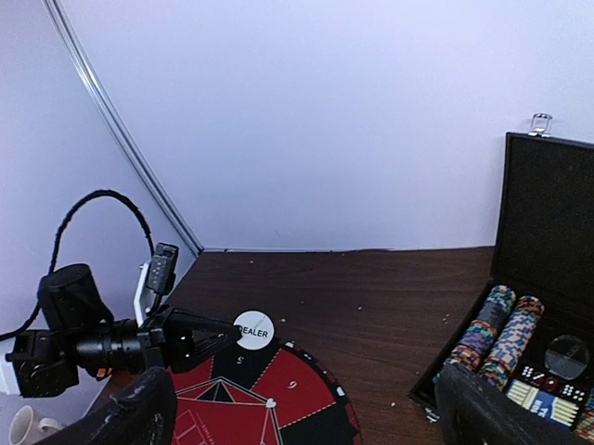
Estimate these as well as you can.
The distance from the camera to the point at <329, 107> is 466 mm.
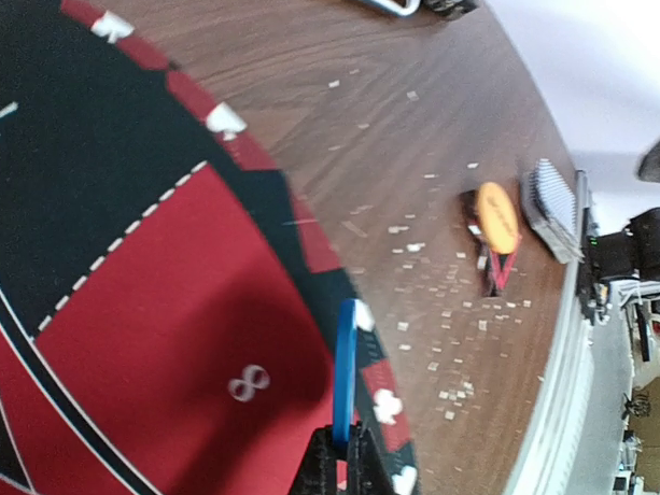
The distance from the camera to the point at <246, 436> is 104 mm.
